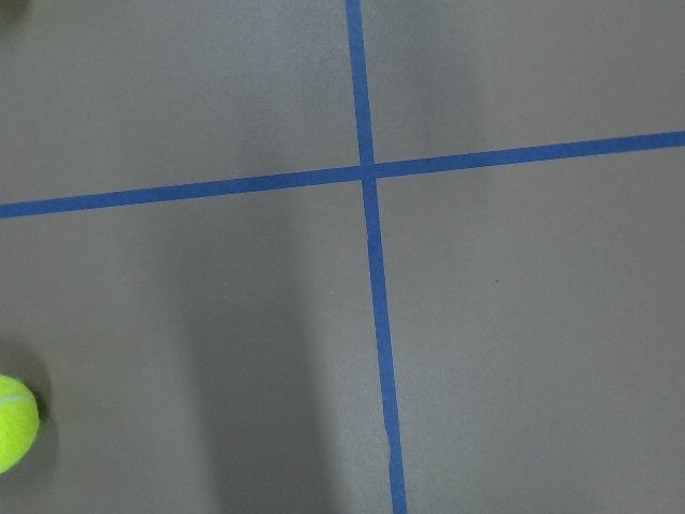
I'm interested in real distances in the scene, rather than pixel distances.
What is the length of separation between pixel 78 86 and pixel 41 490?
0.298 metres

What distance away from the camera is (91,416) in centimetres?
36.0

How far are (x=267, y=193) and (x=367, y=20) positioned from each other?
0.454 feet

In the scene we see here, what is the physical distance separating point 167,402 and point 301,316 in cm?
11.6

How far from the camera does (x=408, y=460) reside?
35.0cm

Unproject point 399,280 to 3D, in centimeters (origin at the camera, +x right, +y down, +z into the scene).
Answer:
(4.0, 1.8, 34.7)

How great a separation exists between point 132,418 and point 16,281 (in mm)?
131

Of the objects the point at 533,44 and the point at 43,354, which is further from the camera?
the point at 43,354

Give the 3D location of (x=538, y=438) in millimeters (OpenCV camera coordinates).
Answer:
(137, 128, 345)

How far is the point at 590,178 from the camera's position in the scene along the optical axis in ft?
1.108

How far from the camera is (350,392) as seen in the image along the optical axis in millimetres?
350

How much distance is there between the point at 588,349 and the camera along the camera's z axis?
1.121ft

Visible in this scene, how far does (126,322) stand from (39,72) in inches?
7.55

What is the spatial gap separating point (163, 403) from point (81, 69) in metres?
0.247

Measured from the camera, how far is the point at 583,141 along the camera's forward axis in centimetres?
33.7

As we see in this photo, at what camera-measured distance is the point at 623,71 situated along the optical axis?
33.4 cm

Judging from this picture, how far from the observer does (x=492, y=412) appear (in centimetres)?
34.6

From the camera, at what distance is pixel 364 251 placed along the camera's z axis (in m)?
0.347

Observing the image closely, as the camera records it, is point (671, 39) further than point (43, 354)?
No

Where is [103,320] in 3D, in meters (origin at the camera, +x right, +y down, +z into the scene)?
(-0.173, 0.048, 0.358)
